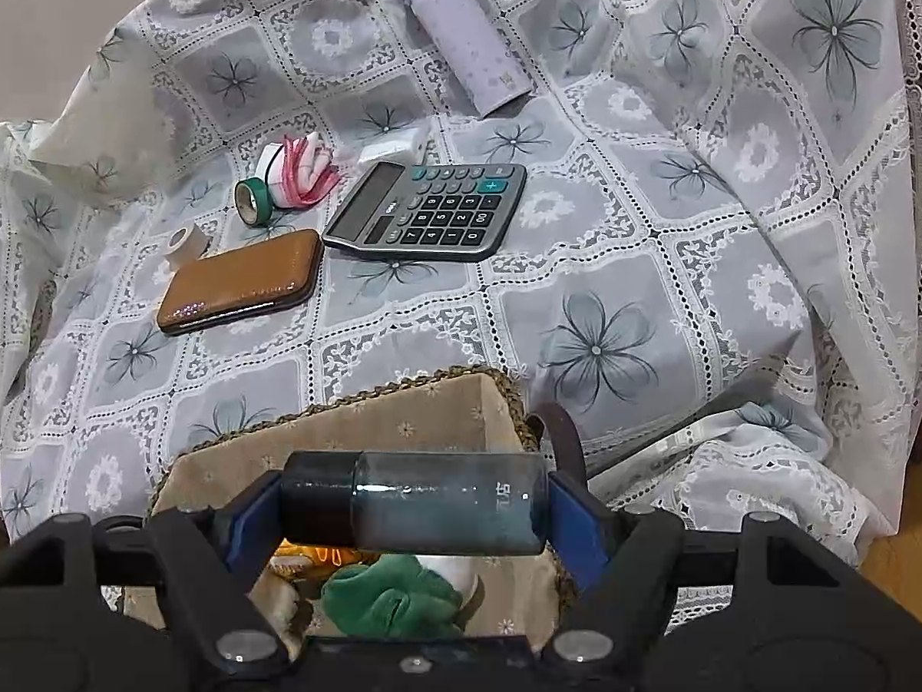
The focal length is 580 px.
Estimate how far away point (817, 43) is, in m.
0.240
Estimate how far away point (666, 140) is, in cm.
44.9
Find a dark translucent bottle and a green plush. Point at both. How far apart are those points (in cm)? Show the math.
Dark translucent bottle: pixel (388, 502), depth ≈ 12.3 cm
Green plush: pixel (388, 600), depth ≈ 27.8 cm
Gap in the image plane ≈ 9.7 cm
Depth gap = 27.8 - 12.3 = 15.5 cm
Distance = sqrt(gap in the image plane^2 + depth gap^2) = sqrt(9.7^2 + 15.5^2) = 18.3 cm
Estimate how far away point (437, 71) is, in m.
0.580
